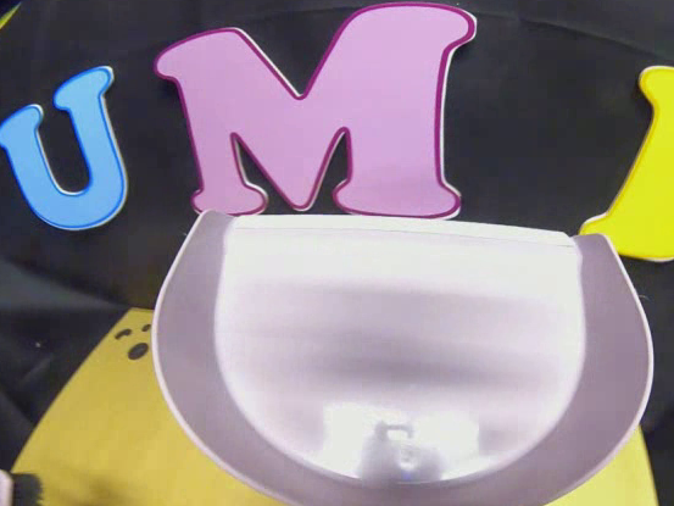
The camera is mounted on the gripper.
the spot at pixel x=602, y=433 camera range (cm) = 10.4
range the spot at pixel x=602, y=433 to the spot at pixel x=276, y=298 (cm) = 15.5
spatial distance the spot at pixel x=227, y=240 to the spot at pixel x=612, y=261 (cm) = 18.8
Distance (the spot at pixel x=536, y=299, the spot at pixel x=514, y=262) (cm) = 2.2
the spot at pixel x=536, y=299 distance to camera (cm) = 15.9
